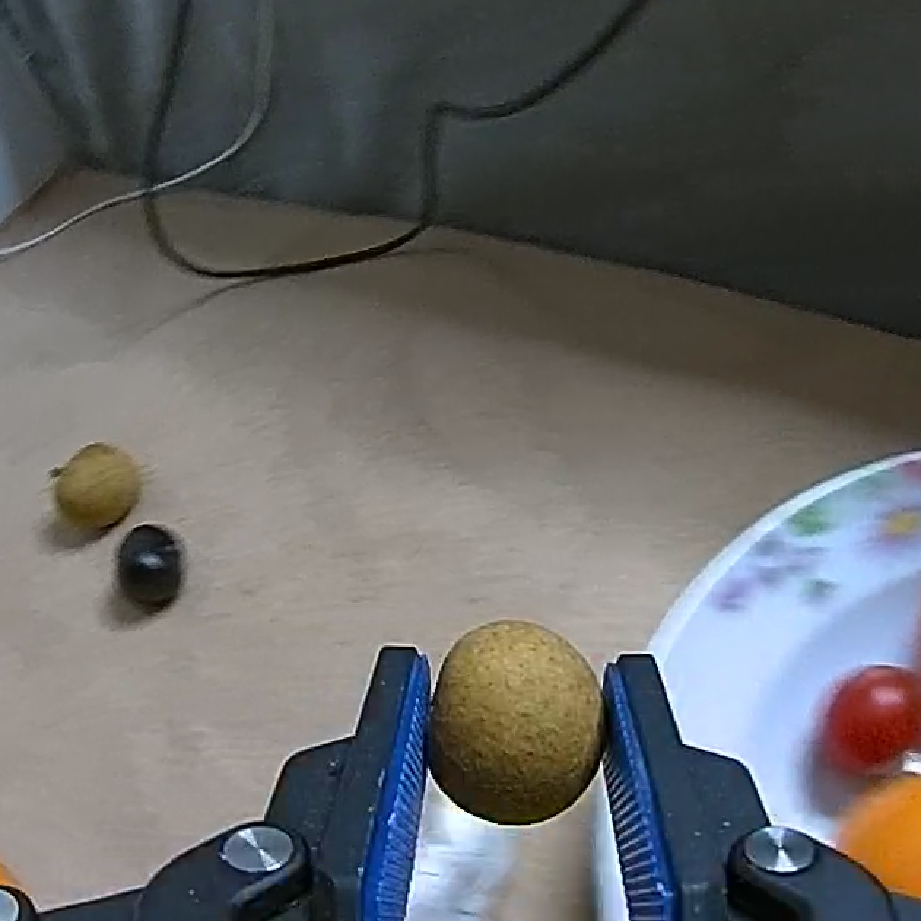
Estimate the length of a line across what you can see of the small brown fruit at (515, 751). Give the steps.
True size ≈ 2.7 cm
Opposite edges: (515, 622), (515, 825)
Size in the image = 825 − 622 = 203 px
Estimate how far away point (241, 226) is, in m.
0.401
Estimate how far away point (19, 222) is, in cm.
45.6
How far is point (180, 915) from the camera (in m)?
0.068
